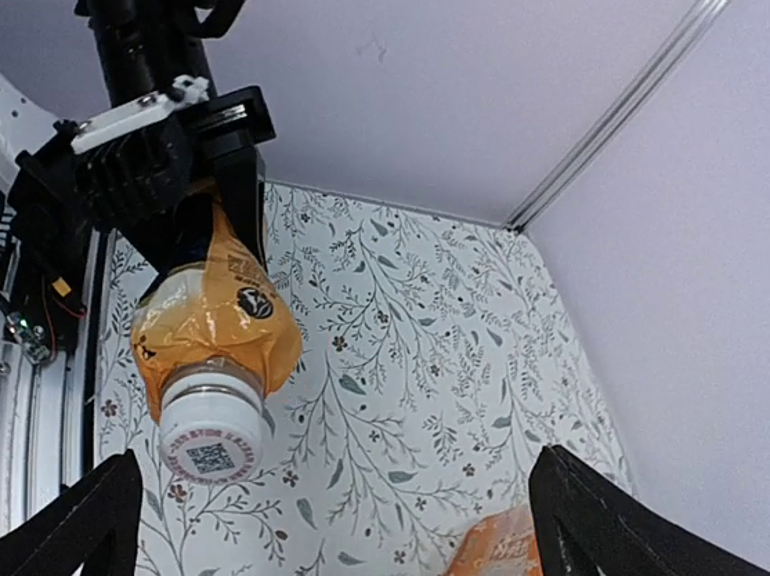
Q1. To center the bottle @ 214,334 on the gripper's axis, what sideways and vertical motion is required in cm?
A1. left by 3.5 cm; up by 0.5 cm

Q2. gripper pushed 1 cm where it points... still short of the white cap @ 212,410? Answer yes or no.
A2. yes

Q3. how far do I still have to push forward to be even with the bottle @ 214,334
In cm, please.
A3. 4.8 cm

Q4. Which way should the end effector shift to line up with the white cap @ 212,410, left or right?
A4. left

